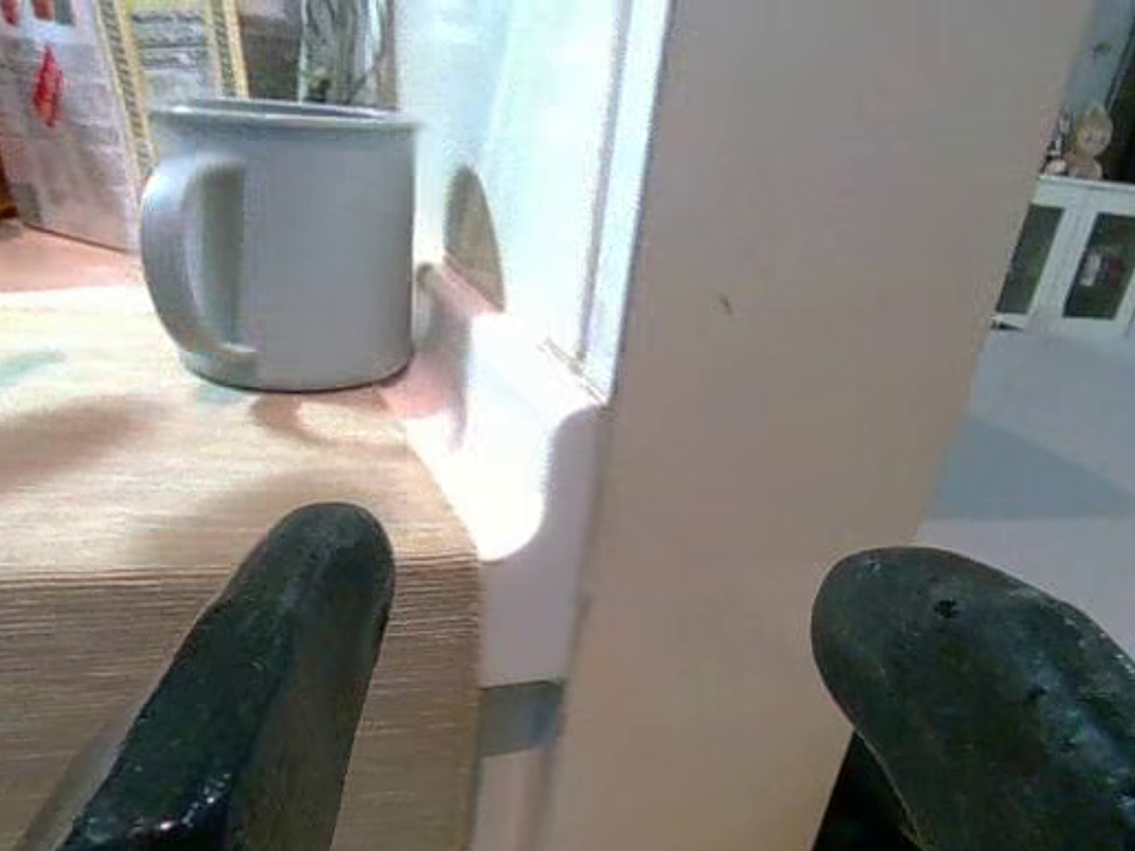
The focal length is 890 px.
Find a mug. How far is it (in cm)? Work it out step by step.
Position in the image: (276, 203)
Edge pixels: (141, 243), (409, 247)
Size in pixels = sqrt((409 - 141)^2 + (247 - 243)^2) = 268 px
Actual size: about 7.8 cm
Distance = focal length * actual size / size in pixels = 890 * 7.8 / 268 = 25.9 cm
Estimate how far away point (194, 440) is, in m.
0.231
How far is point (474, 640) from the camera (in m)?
0.205
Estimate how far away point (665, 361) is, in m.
0.189
